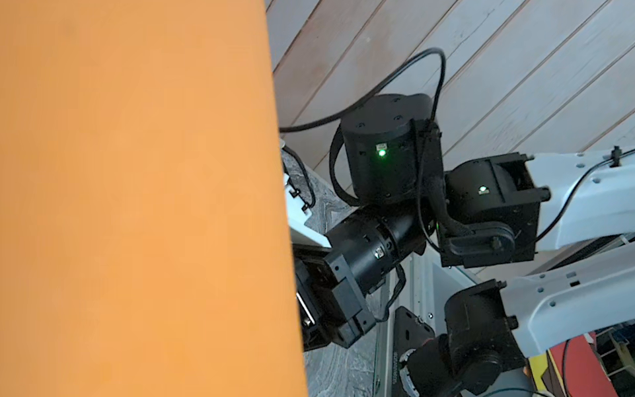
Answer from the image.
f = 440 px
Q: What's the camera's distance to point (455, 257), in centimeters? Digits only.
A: 34.6
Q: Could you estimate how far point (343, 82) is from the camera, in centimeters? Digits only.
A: 65.5
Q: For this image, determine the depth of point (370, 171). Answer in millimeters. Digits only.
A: 324
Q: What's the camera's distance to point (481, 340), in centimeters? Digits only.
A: 42.9
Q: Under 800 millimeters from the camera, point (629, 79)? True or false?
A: true
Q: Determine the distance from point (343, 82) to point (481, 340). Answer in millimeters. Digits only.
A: 384
